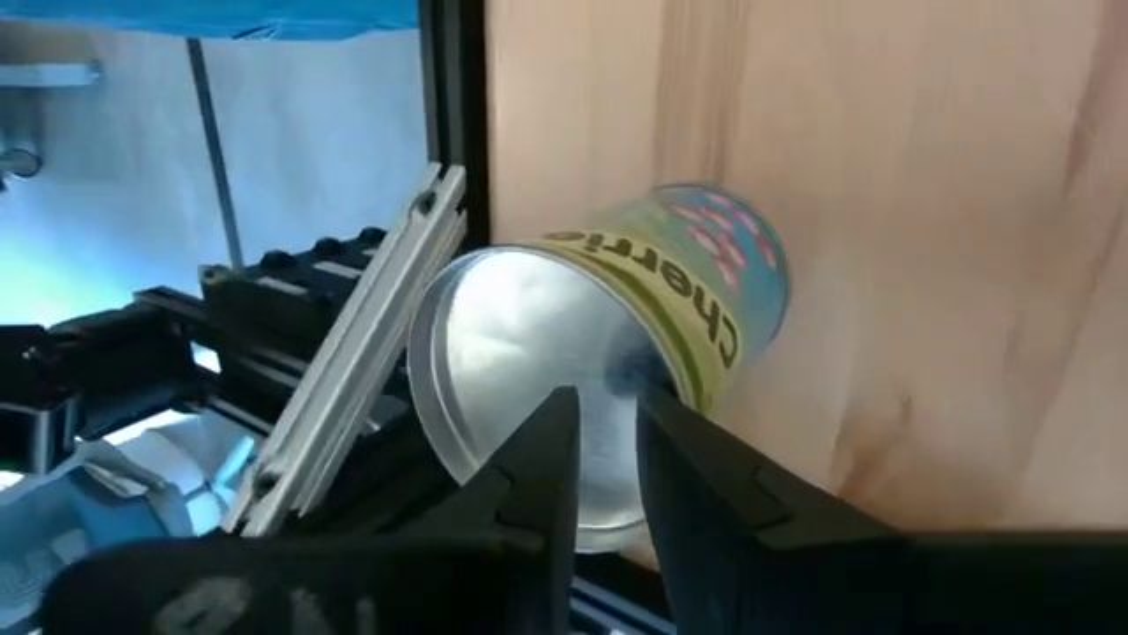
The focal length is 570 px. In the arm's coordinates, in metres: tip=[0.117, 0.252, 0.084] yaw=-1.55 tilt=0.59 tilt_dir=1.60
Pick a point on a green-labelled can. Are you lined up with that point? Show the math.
Green-labelled can: at (679, 290)
Where the gripper would land: (621, 405)
Error right in the image ~ 0.005 m
Error up in the image ~ 0.022 m
Image right, in the arm's axes = (cos(yaw), sin(yaw)) = (cos(-1.55), sin(-1.55)) = (0.021, -1.000)
Image up, in the arm's axes = (-sin(yaw), cos(yaw)) = (1.000, 0.021)
Move = error right * image right + error up * image up = 0.005 * (0.021, -1.000) + 0.022 * (1.000, 0.021) = (0.022, -0.005) m
Target = tip + move = (0.117, 0.252) + (0.022, -0.005) = (0.139, 0.247) m
Distance to move = sqrt(0.022**2 + (-0.005)**2) = 0.023 m
Lined up (within 0.02 m)? 0.023 >= 0.02, so no
